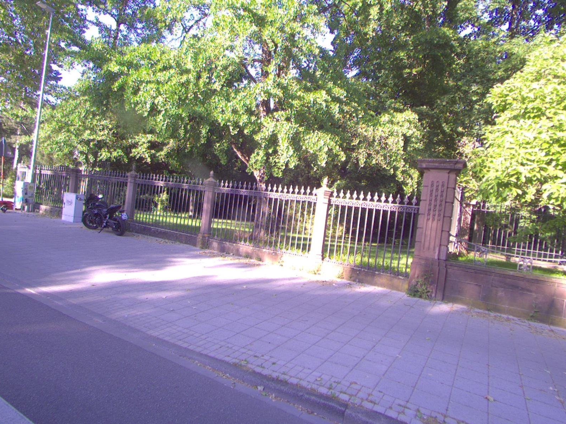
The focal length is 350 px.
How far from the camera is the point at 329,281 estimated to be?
303 inches

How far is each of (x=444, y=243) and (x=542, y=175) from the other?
2.23 m

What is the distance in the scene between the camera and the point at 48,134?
16.2 m

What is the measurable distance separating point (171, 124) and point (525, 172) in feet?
28.8

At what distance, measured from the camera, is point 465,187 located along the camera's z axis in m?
11.1

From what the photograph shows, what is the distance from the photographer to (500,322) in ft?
19.1

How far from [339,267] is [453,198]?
2.82m

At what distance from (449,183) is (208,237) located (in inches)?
256

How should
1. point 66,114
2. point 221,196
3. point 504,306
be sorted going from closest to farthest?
point 504,306 → point 221,196 → point 66,114

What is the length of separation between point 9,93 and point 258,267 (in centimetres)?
2686

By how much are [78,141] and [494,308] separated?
680 inches

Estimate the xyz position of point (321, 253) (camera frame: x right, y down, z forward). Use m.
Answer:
(0.91, 0.97, 8.33)

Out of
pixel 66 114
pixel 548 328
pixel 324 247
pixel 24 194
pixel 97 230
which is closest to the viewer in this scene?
pixel 548 328

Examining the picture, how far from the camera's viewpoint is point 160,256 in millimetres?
8604

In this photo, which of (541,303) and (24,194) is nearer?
(541,303)

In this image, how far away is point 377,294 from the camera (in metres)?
6.87

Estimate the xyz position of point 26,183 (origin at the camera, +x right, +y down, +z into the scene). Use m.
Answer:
(-11.07, -1.18, 15.06)

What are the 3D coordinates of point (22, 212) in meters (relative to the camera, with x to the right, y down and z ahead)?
(-11.11, 0.05, 14.87)

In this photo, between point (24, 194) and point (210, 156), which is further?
point (210, 156)

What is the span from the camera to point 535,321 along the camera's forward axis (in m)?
6.11

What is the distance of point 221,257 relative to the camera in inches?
360

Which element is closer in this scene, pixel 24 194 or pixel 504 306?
pixel 504 306

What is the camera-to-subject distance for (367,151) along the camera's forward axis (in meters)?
9.51
